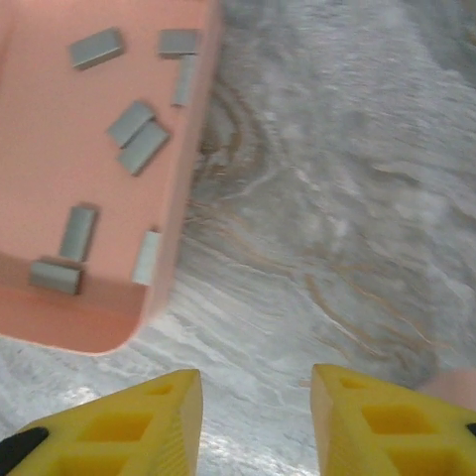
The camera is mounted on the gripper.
- What length does the ribbed grey staple strip at column 75, row 242 have? In inches, please.
= 1.1
